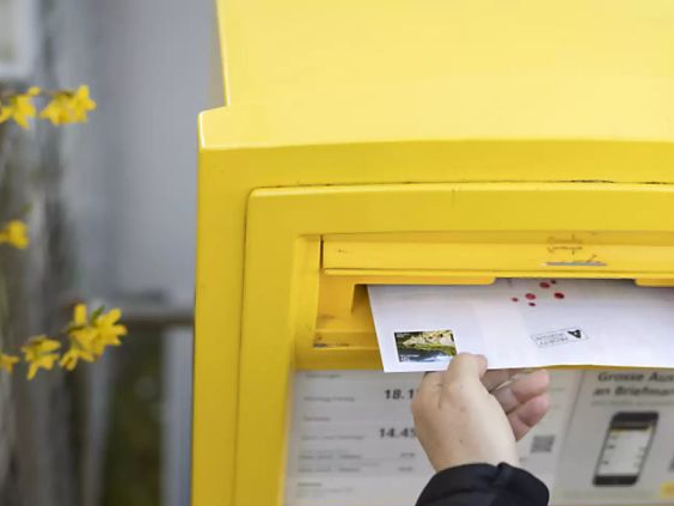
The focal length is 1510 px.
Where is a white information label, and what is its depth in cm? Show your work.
Location: (383, 440)
Opposite edges: (289, 447), (567, 424)
Apparent size = sqrt((567 - 289)^2 + (447 - 424)^2) = 279 px
True size: about 19.4 cm
Distance = focal length * true size / apparent size = 1510 * 19.4 / 279 = 105.0 cm
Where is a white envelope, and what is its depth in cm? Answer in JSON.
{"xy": [547, 325], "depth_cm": 96.4}
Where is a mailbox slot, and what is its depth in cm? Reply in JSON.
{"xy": [524, 260], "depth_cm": 93.4}
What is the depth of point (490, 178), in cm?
90.1
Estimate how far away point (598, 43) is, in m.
1.01
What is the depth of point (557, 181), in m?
0.91
